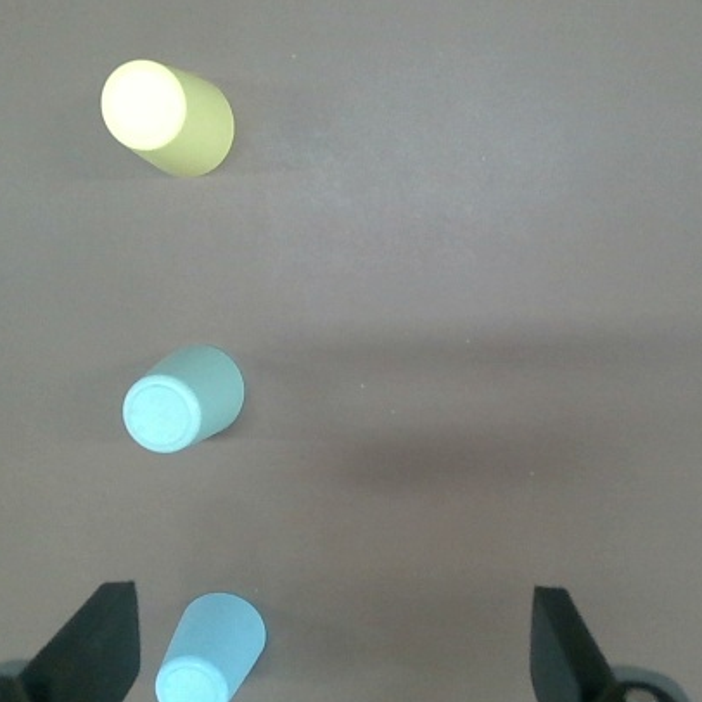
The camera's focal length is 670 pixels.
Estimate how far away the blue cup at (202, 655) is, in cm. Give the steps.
Actual span ~ 6.4 cm
Edges: (173, 638), (243, 679)
Apparent span = sqrt((243 - 173)**2 + (679 - 638)**2) = 81 px
Distance = focal length * actual span / apparent span = 670 * 6.4 / 81 = 52.9 cm
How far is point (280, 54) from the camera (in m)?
0.501
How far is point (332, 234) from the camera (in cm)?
52.3
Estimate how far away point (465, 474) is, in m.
0.550
